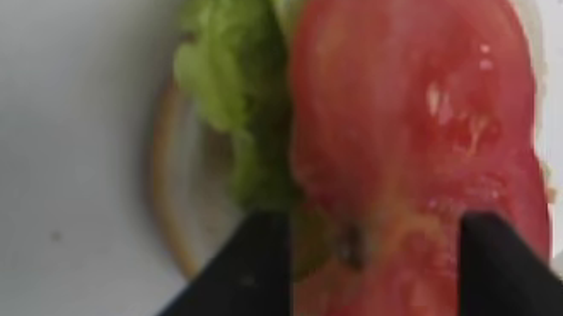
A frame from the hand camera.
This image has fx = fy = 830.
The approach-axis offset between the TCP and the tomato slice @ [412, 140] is 1.5 cm.
